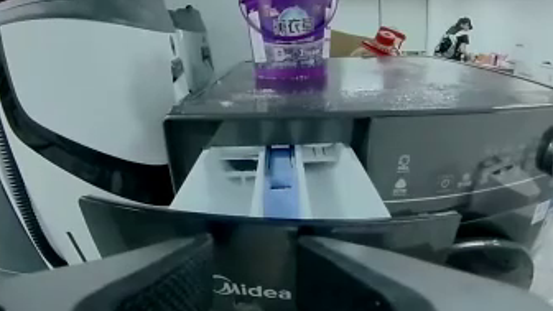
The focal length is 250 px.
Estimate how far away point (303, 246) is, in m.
0.094
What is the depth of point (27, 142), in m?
0.378
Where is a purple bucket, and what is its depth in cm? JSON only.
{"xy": [287, 7], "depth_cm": 36.5}
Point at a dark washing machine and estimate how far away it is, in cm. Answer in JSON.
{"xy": [469, 153], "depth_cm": 21.5}
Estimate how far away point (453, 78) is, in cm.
34.4
